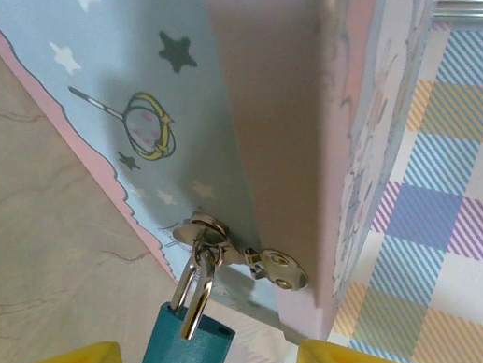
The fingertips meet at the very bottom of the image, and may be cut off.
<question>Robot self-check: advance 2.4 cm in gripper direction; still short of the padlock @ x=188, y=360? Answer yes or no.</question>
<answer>No.</answer>
